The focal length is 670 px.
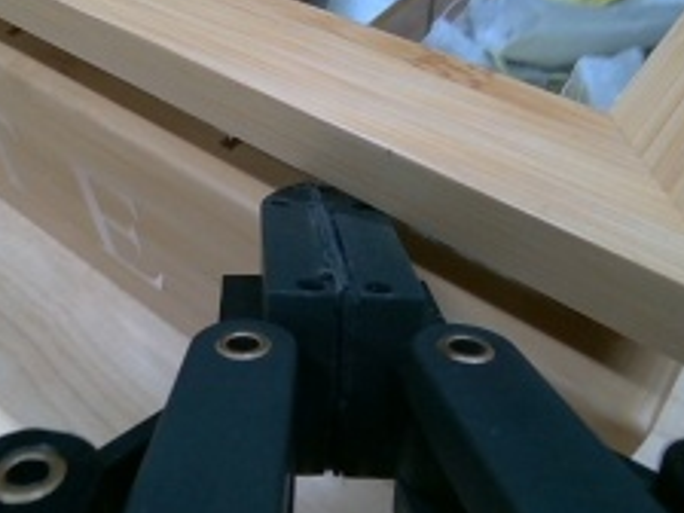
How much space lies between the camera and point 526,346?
8.9cm

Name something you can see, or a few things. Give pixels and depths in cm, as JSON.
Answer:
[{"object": "framed lid", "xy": [334, 83], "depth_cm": 9.1}]

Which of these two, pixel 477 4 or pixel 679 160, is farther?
pixel 477 4

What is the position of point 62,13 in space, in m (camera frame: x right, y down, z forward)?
(-0.055, -0.048, 0.123)

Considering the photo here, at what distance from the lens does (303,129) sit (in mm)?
89

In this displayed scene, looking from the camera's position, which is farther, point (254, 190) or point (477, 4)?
point (477, 4)

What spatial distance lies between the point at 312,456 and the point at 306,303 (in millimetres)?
21

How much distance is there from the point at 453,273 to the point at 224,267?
2.04 inches

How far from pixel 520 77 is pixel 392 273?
8.6 cm

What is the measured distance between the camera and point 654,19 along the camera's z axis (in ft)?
0.49

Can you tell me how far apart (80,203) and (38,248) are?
0.148 ft

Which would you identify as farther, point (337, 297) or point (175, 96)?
point (175, 96)

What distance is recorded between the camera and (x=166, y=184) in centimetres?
13.1

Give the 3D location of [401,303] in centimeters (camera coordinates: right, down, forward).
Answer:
(0.6, 0.5, 7.6)

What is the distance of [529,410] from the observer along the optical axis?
66mm

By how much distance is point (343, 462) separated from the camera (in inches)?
3.34

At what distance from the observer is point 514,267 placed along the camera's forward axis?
0.275ft

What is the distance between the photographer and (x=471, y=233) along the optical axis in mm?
85
